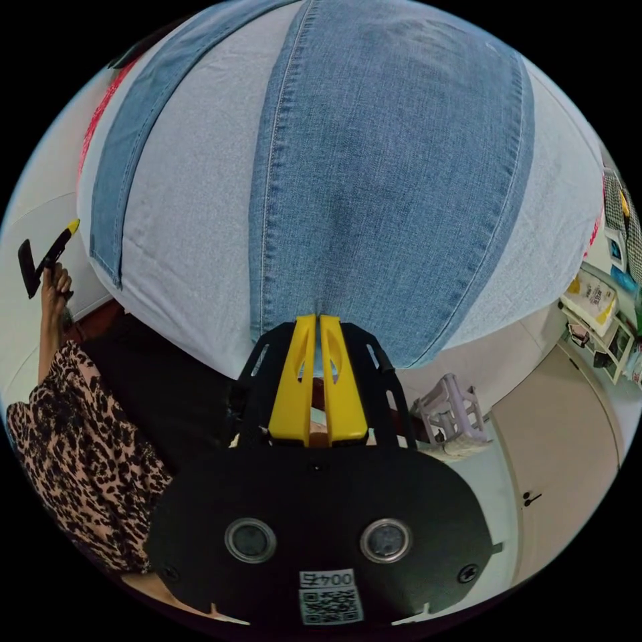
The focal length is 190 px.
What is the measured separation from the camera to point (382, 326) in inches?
7.69

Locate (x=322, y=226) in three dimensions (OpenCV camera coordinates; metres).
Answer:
(0.004, -0.089, 0.155)

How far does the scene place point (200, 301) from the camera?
0.743 feet

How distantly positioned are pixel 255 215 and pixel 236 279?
0.253 feet

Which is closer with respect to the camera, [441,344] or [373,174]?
[373,174]

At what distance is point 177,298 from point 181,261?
0.062 metres

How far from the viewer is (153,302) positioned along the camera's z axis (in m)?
0.249

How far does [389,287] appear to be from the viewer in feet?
0.564

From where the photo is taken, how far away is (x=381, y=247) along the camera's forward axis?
155 millimetres

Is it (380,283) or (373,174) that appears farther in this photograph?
(380,283)

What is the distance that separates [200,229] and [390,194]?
20.2cm

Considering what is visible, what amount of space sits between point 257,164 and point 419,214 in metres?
0.152

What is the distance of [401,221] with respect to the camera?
13.9 cm

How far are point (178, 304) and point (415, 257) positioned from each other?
31.6 centimetres

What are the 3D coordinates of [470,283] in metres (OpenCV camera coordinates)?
(0.152, -0.042, 0.147)

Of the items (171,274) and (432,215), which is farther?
(171,274)

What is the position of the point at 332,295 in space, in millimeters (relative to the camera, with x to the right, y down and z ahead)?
(14, -30, 189)

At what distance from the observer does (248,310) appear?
0.722 feet

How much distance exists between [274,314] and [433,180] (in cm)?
21.0

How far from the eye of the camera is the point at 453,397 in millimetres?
1080

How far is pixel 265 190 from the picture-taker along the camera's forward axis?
0.142 m
